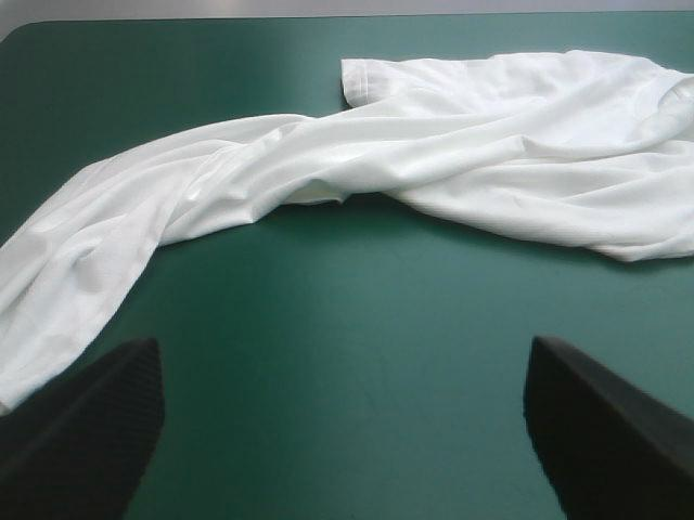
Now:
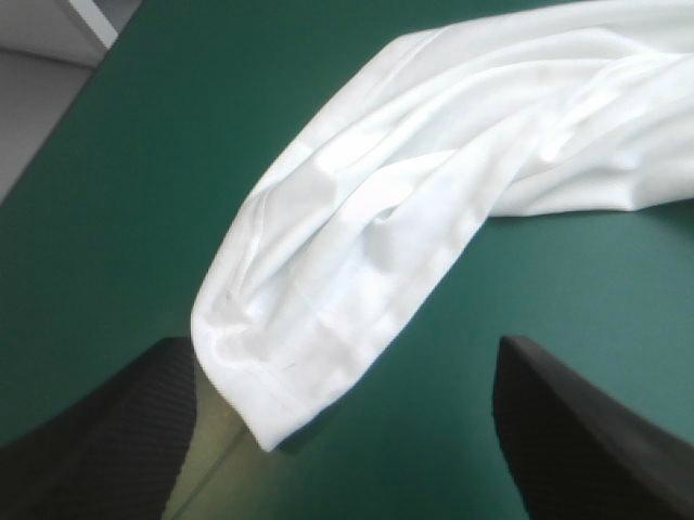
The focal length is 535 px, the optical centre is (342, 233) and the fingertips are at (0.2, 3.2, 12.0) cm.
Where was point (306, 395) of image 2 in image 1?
[38, 371]
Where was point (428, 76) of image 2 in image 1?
[109, 176]
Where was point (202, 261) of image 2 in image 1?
out of view
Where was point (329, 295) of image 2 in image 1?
[52, 314]
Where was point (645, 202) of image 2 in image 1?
[258, 216]
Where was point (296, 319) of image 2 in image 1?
[25, 336]
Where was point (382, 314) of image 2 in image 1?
[96, 315]
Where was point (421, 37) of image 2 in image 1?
[102, 162]
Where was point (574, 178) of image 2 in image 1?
[210, 208]
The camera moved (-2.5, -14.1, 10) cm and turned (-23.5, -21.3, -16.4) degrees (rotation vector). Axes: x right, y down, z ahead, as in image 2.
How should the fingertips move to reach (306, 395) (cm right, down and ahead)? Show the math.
Same point in image 1: (38, 371)
Lens distortion: small
With the camera's turn undone = (38, 371) rotated by (23.5, 21.3, 16.4) degrees = (270, 91)
Disparity in y = 91 − 395 = -304 px
Pixels from centre = 91 − 233 = -142 px
Depth = (focal length × move down − pixels from centre × move ahead) / disparity = (535 × (-14.1) − (-142) × 10) / (-304) = (-7543.5 − (-1420)) / (-304) = -6123.5 / (-304) = 20.1 cm
Right of the camera = (x − centre x) × depth / focal length = (306 − 342) × 20.1 / 535 = -1.4 cm
Down from the camera = (y − centre y) × depth / focal length = (395 − 233) × 20.1 / 535 = 6.1 cm
Offset = (right, down, depth) − fingertips = (-1.4, 6.1, 20.1) − (0.2, 3.2, 12.0) = (-1.6, 2.9, 8.1) cm
Between the fingers? no
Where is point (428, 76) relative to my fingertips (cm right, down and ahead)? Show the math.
Same point in image 1: (109, 176)
Lens distortion: small
With the camera's turn undone = (109, 176) rotated by (23.5, 21.3, 16.4) degrees = (363, -97)
Disparity in y = -97 − 76 = -173 px
Pixels from centre = -97 − 233 = -330 px
Depth = (focal length × move down − pixels from centre × move ahead) / disparity = (535 × (-14.1) − (-330) × 10) / (-173) = (-7543.5 − (-3300)) / (-173) = -4243.5 / (-173) = 24.5 cm
Right of the camera = (x − centre x) × depth / focal length = (428 − 342) × 24.5 / 535 = 3.9 cm
Down from the camera = (y − centre y) × depth / focal length = (76 − 233) × 24.5 / 535 = -7.2 cm
Offset = (right, down, depth) − fingertips = (3.9, -7.2, 24.5) − (0.2, 3.2, 12.0) = (3.7, -10.4, 12.5) cm
Between the fingers? no
